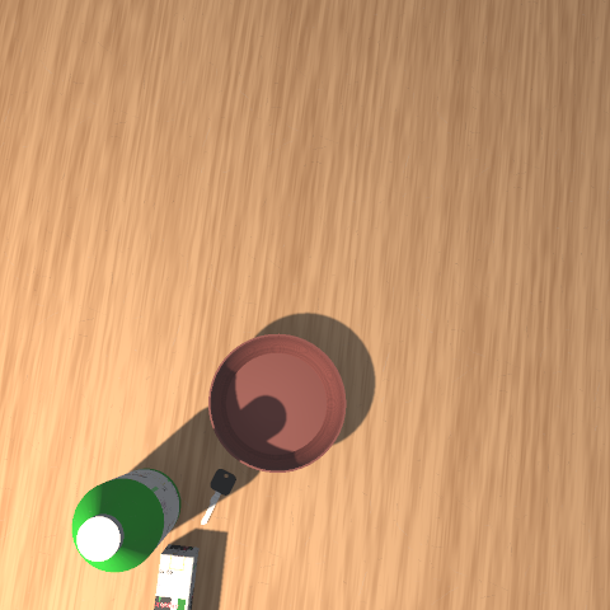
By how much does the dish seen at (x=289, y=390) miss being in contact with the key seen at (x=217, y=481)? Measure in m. about 0.03m
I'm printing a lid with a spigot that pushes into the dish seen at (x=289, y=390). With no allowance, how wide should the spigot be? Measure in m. about 0.12m
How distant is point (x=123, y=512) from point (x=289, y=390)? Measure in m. about 0.23m
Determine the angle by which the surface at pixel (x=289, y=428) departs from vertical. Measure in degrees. about 90 degrees
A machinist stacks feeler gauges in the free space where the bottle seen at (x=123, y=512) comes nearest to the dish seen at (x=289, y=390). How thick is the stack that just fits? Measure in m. about 0.06m
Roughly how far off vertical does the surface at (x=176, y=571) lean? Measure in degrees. about 90 degrees
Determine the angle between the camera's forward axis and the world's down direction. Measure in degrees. about 10 degrees
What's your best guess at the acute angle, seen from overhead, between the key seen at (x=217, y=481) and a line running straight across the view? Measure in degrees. about 64 degrees
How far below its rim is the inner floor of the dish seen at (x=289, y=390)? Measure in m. about 0.04m
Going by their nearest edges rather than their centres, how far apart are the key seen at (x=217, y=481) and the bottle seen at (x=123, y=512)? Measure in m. about 0.02m
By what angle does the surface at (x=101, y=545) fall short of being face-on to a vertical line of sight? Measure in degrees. about 0 degrees
